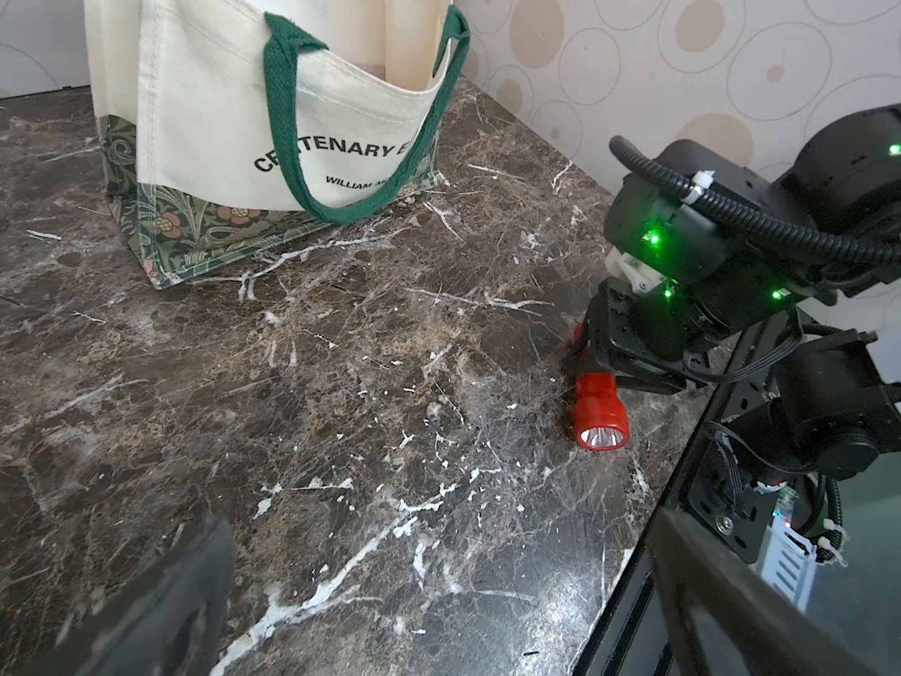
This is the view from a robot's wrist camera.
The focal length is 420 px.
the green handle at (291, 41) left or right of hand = left
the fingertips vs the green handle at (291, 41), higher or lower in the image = lower
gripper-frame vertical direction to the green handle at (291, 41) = up
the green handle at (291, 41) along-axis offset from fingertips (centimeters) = 20.4
